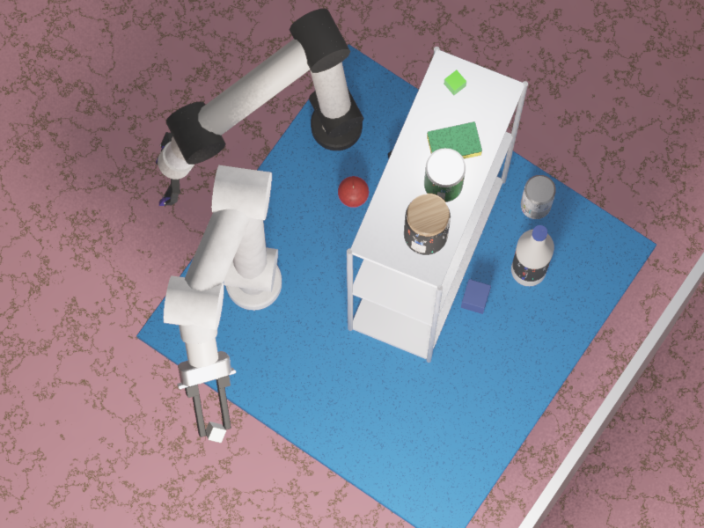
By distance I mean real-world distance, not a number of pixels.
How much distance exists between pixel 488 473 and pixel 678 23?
1.476 metres

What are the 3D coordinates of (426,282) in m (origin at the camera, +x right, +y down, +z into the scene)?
(0.137, 0.033, 4.165)

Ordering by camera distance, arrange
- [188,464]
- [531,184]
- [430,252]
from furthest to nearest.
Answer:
[188,464]
[531,184]
[430,252]

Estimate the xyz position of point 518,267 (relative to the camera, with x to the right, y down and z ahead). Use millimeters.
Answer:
(350, 6, 4728)

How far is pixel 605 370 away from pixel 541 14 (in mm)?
919

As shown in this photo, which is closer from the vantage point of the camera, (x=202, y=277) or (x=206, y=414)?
(x=202, y=277)

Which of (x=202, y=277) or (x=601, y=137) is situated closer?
(x=202, y=277)

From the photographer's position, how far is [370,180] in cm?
488.9

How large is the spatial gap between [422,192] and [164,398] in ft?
4.600

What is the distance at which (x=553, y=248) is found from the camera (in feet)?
15.283

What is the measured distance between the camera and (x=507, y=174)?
4833 millimetres

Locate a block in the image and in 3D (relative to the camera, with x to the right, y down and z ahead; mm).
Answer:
(455, 82), at (194, -341, 4229)

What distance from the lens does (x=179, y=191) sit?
4563 mm

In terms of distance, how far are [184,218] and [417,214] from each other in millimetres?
1553

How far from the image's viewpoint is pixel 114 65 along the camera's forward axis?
5608 mm

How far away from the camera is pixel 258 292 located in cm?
477.4

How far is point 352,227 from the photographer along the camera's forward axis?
15.954ft

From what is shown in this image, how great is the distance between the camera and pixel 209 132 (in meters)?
4.389
